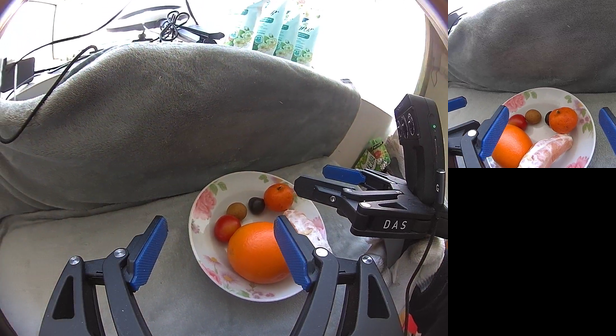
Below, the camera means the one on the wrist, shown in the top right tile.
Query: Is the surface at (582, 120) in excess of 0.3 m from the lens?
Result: No
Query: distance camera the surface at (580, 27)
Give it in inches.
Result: About 5.2 in from the camera.
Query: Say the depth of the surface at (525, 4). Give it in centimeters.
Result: Looks like 13.2 cm.
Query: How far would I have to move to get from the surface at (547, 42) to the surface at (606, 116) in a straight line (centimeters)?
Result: About 12.1 cm apart.
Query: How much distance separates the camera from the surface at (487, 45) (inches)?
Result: The surface at (487, 45) sits about 7.5 in away.
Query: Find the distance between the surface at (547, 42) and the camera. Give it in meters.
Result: 0.165 m or so.
